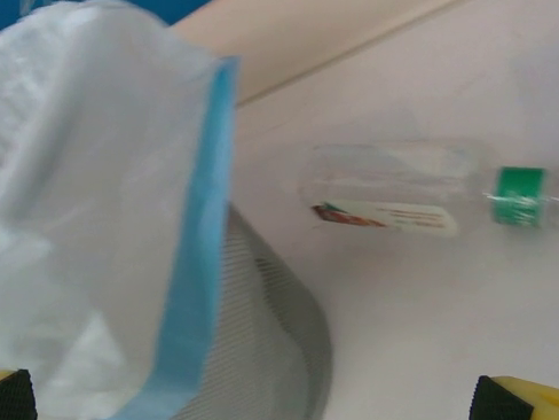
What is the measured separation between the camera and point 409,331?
333mm

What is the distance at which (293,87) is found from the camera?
1.889 feet

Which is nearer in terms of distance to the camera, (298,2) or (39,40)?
(39,40)

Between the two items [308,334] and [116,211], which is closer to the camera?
[116,211]

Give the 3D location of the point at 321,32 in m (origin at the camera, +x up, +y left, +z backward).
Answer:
(0.213, -0.050, -0.559)

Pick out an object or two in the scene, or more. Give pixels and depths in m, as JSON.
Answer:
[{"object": "green-capped bottle", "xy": [398, 188], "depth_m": 0.345}]

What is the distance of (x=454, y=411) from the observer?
0.952 feet

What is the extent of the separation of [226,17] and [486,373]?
1.517ft

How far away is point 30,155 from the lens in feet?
0.452

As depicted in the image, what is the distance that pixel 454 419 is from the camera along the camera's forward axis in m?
0.288

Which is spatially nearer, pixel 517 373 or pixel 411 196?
pixel 517 373

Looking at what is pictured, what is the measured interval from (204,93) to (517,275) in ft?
0.810

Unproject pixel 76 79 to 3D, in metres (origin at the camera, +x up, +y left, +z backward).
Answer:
(0.046, 0.072, -0.156)

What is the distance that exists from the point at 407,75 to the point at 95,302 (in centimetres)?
42.6

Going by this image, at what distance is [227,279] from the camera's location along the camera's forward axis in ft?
0.811

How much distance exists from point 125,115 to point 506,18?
1.386ft

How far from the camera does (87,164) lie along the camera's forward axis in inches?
5.97

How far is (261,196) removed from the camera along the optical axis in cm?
49.5
